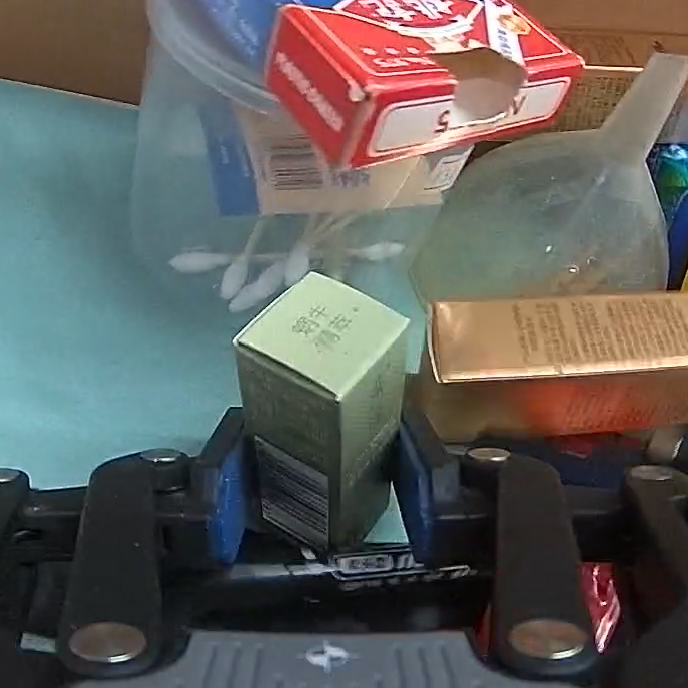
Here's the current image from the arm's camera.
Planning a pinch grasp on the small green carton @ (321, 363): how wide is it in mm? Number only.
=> 27
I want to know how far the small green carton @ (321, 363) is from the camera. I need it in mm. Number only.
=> 112
